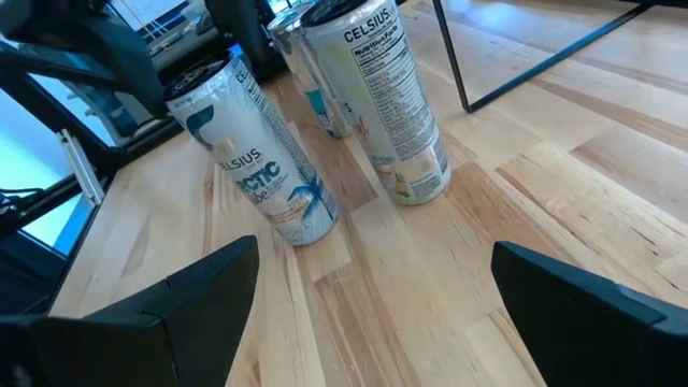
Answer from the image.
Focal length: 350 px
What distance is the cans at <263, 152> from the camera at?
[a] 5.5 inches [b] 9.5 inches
b
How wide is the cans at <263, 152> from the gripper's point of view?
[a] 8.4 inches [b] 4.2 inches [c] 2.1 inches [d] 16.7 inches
c
